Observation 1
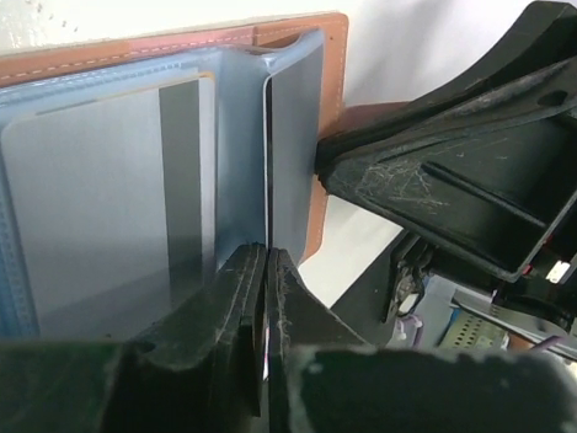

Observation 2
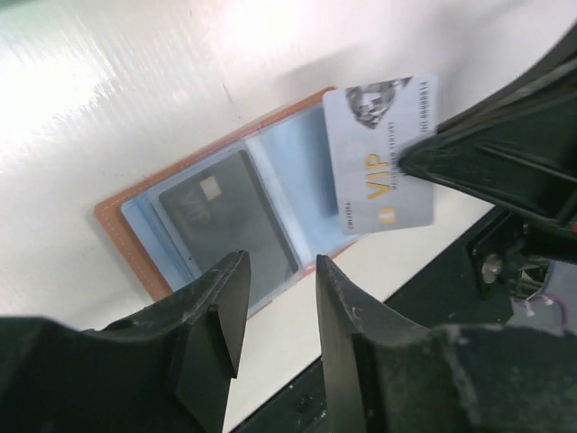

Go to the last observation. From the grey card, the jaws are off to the left as seen in the photo.
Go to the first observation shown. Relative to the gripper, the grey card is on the left.
